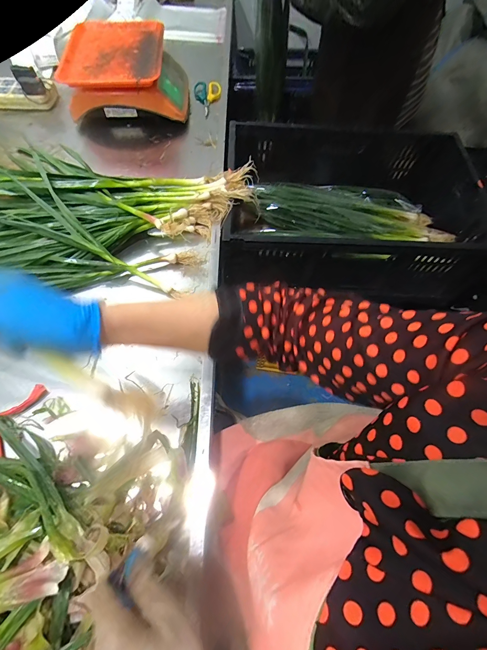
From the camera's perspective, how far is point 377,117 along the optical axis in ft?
2.614

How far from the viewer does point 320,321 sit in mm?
302

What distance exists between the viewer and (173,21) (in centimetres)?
104.5

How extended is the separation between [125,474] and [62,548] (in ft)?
0.334

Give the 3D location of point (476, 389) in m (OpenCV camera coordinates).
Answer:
(0.129, 0.035, 0.167)

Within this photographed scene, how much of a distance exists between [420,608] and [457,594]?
1.9 cm

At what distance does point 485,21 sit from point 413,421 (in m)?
1.361

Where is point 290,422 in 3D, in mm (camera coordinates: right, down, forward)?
(88, 180, 561)

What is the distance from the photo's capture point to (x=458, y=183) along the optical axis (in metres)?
0.740

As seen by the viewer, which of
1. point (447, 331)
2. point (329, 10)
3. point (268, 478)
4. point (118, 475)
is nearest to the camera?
point (447, 331)

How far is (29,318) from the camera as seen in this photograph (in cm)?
25.2

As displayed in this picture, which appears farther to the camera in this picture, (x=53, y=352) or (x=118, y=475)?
(x=118, y=475)

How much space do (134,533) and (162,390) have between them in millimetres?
191

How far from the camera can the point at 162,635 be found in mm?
243

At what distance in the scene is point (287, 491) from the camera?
0.379 metres

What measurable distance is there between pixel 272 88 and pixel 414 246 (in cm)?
69.9

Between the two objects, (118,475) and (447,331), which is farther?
(118,475)

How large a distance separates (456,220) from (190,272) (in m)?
0.701

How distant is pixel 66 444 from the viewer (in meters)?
0.453

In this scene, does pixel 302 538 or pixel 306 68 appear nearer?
pixel 302 538

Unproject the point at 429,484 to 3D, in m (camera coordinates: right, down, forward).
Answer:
(0.108, 0.093, 0.176)

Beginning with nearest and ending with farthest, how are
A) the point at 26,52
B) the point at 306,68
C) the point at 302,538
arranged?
the point at 302,538 < the point at 26,52 < the point at 306,68

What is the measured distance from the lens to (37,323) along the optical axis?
0.255 meters
